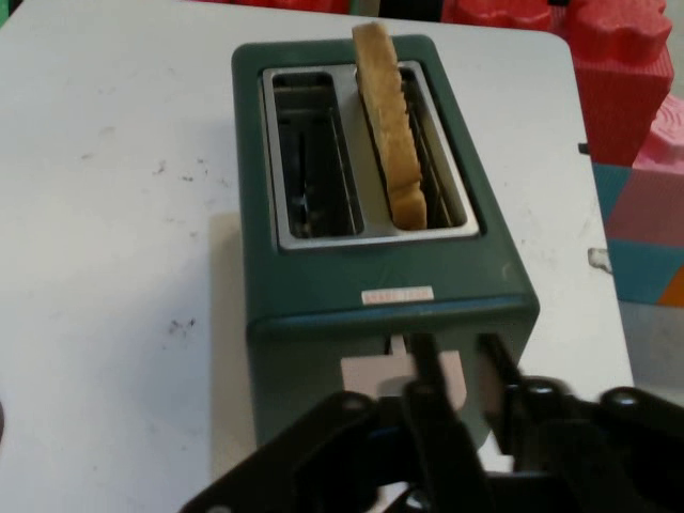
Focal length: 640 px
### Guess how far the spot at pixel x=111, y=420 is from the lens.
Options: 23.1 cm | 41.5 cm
41.5 cm

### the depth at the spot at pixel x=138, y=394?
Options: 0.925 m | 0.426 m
0.426 m

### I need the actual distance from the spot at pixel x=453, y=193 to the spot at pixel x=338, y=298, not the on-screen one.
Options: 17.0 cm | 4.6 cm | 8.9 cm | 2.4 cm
8.9 cm

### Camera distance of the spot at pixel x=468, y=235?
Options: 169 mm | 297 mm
297 mm

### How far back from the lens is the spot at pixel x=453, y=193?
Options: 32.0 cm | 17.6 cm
32.0 cm

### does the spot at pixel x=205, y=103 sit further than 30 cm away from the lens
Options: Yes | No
Yes

